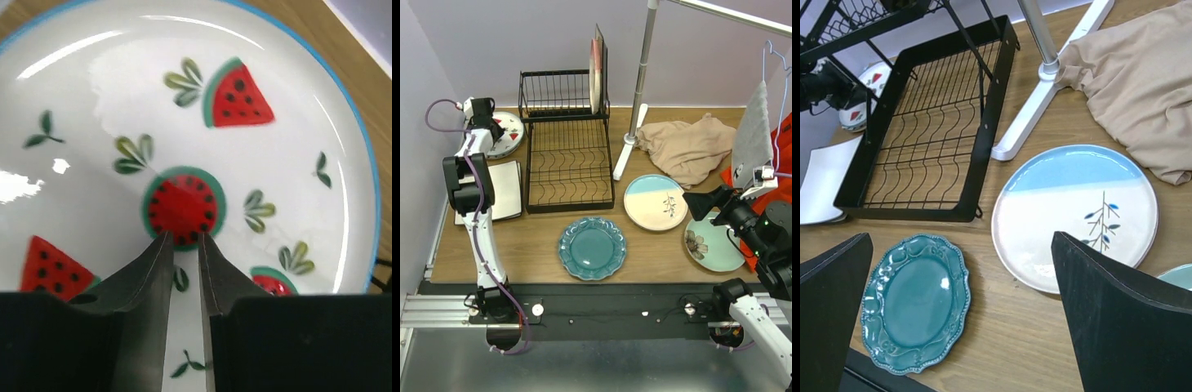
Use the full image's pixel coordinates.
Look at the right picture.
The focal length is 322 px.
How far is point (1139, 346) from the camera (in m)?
0.070
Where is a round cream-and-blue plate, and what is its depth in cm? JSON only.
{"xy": [1076, 213], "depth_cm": 41.3}
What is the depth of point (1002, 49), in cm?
57.7
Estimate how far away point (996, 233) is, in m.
0.450
